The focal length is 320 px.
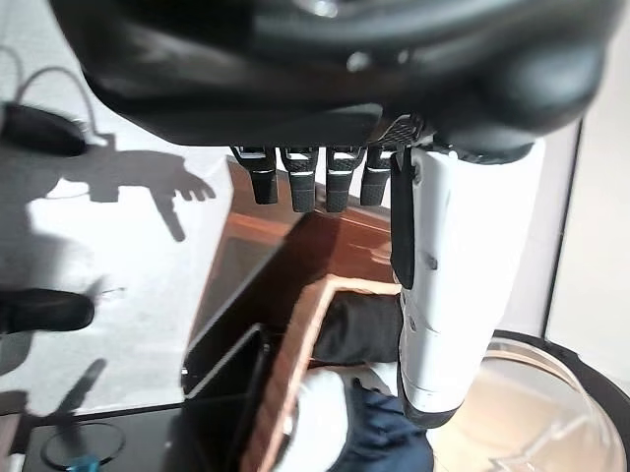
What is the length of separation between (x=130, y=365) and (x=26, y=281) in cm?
20.2

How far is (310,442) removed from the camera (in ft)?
1.15

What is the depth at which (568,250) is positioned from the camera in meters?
1.09

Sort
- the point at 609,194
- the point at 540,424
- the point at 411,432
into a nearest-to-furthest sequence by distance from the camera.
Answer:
the point at 411,432, the point at 540,424, the point at 609,194

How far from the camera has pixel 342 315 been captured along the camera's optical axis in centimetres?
35.4

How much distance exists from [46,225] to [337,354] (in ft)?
1.46

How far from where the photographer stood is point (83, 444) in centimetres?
47.7

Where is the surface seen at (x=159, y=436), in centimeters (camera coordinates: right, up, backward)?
(-27.2, -33.3, -52.4)

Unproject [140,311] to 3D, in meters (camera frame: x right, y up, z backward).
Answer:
(-0.312, -0.132, -0.538)

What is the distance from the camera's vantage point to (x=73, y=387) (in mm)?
494

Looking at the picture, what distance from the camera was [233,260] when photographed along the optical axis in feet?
2.06

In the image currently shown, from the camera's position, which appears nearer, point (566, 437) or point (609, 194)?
point (566, 437)

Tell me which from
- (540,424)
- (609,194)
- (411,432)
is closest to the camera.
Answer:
(411,432)

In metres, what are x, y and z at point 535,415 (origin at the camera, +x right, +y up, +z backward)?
(0.323, -0.281, -0.495)

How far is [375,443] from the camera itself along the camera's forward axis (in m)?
0.35

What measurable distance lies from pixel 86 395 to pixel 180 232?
11.54 inches

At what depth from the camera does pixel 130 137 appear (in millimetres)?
499

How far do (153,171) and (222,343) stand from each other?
311 millimetres

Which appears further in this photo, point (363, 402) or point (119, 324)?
point (119, 324)

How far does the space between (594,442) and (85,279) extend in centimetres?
78.2

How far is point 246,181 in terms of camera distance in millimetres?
621

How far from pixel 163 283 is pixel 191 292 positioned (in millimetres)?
51
